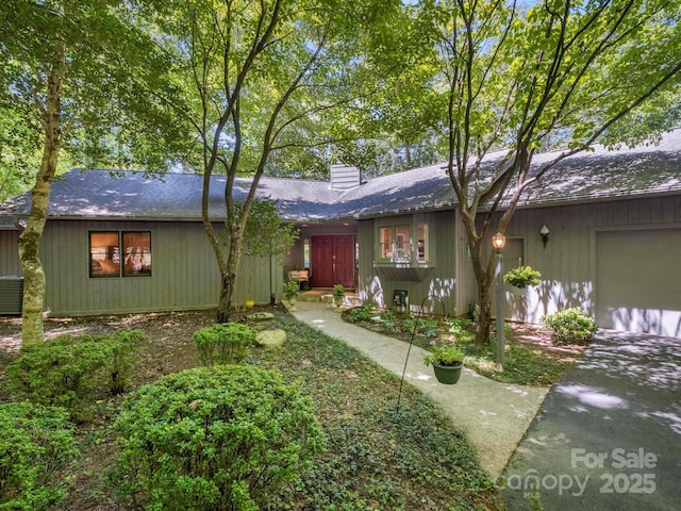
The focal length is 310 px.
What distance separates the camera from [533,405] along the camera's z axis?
3.49m

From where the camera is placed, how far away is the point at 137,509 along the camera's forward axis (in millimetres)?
1735

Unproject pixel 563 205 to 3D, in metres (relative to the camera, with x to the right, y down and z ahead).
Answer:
(4.61, -1.02, 6.50)

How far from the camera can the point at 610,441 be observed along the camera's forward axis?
2.82 meters

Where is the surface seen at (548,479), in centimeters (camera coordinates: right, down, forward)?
(158, 170, 238)

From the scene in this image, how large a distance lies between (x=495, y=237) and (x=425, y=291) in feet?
11.4

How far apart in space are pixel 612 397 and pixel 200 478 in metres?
4.41

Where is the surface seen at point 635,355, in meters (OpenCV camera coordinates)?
(4.64, 1.56, 4.93)

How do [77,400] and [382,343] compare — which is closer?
[77,400]

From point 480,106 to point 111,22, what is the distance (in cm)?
728

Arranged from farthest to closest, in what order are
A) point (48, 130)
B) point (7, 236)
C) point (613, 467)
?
1. point (7, 236)
2. point (48, 130)
3. point (613, 467)

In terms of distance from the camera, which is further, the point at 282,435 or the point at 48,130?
the point at 48,130

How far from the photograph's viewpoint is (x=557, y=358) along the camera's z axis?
4.97 metres

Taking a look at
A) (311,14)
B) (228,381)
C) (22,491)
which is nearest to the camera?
(22,491)

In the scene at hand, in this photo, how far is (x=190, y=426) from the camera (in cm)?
158

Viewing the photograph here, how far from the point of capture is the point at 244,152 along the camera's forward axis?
9.93m

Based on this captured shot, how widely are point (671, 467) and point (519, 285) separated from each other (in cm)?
247

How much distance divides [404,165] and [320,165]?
14.8 m

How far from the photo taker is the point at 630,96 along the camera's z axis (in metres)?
4.79

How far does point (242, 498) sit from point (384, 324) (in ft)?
18.4

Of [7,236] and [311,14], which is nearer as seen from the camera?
[311,14]

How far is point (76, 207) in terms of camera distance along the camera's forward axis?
7.53m

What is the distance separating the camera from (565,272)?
662 cm
